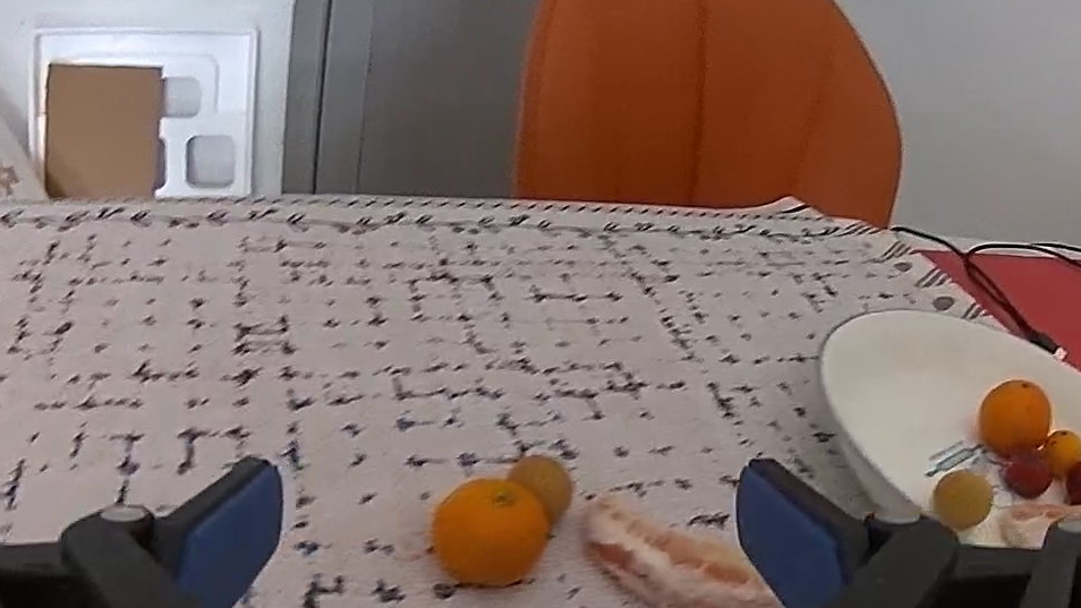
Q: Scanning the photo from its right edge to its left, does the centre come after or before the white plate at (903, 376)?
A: after
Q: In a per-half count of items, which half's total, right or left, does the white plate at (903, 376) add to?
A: right
